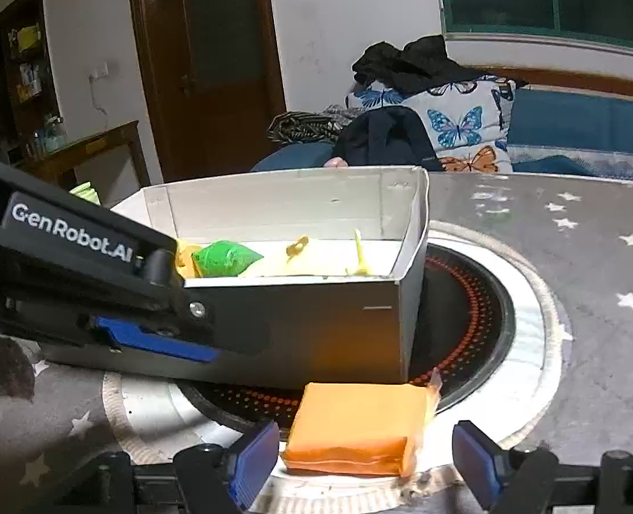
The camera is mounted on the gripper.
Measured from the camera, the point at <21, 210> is 79 millimetres away.
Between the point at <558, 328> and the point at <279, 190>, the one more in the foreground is the point at <558, 328>.
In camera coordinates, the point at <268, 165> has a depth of 1389 millimetres.
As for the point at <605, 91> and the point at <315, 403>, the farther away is the point at <605, 91>.
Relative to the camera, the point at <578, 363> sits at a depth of 196 millimetres.
